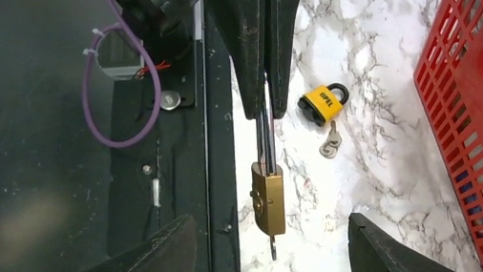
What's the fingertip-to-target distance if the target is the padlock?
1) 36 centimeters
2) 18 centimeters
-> 1
